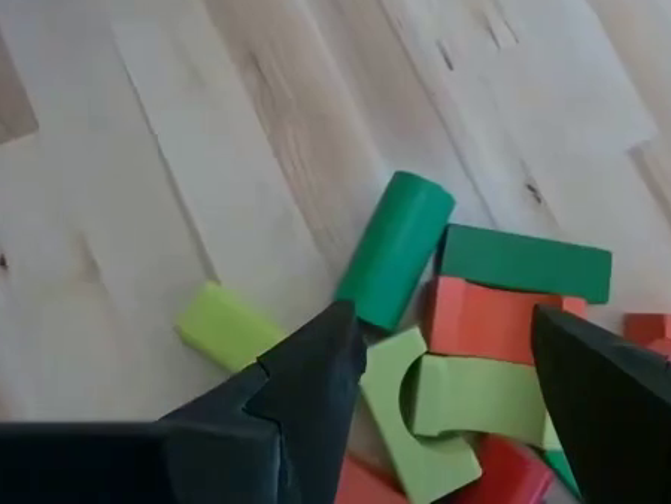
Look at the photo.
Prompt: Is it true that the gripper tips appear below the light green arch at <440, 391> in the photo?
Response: No.

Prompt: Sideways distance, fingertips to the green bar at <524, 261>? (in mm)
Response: I'd say 39 millimeters right.

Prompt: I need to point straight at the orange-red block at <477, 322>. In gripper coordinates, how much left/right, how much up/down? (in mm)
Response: It's 18 millimeters right and 47 millimeters down in the gripper's frame.

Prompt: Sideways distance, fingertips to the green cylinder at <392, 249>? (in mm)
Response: I'd say 17 millimeters left.

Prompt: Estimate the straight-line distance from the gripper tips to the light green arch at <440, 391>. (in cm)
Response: Something like 8.3 centimeters.

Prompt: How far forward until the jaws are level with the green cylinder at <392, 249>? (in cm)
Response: Close to 7.9 centimeters.

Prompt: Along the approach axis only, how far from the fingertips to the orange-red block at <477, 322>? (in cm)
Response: Roughly 7.8 centimeters.

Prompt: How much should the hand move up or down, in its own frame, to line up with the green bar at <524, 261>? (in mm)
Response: In the tool frame, the vertical correction needed to align with the green bar at <524, 261> is 27 millimeters down.

